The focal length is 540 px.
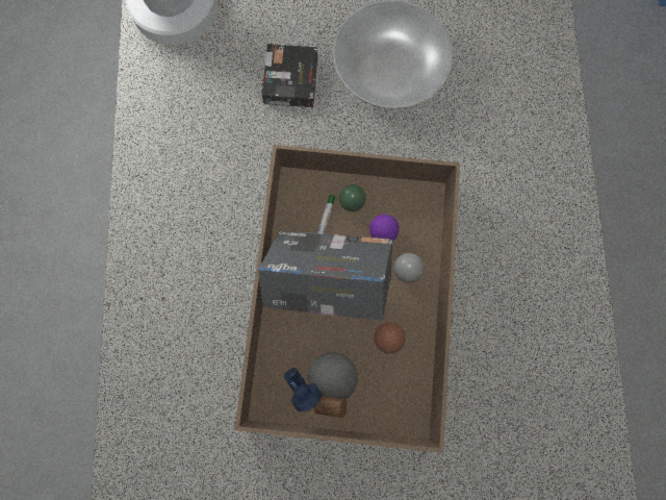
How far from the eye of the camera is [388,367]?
2.466ft

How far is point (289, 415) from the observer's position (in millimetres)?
738

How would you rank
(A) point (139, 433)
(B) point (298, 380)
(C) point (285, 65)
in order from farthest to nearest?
(C) point (285, 65) > (A) point (139, 433) > (B) point (298, 380)

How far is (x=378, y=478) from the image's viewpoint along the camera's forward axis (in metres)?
0.724

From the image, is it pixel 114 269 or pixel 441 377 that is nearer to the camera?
pixel 441 377

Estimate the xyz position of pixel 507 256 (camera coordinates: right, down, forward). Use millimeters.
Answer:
(256, 10, 788)

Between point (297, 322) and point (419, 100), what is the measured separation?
375mm

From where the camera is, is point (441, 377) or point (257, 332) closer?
point (441, 377)

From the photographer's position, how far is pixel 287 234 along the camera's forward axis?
734 millimetres

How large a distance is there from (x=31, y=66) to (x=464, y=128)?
4.449 ft

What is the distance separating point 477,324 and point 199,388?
40.3cm

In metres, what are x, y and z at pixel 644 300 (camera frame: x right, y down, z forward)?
(0.833, 0.135, 1.433)

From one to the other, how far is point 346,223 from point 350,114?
176 mm

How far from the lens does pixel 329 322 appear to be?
2.507 ft

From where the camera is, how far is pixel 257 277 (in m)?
0.704

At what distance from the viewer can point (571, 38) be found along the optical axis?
86.2cm

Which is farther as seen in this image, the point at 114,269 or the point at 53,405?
the point at 53,405

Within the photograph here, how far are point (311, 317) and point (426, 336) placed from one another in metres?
0.165

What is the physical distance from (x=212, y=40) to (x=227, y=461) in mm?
639

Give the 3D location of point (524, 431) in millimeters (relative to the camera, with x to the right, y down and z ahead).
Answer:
(264, 250, 738)

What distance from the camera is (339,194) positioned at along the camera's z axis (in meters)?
0.776

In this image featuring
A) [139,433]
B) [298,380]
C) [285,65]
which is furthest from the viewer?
[285,65]

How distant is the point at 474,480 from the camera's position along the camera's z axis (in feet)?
2.377
